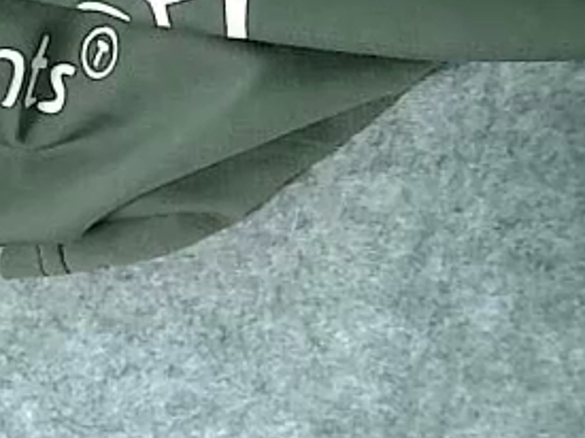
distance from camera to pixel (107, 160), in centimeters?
~22.6 cm

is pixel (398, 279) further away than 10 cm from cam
Yes

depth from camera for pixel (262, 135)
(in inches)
~8.5 in

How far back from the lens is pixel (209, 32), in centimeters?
~21.4 cm

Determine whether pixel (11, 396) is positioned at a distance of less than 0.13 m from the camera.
No

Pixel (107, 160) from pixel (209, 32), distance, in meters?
~0.039 m

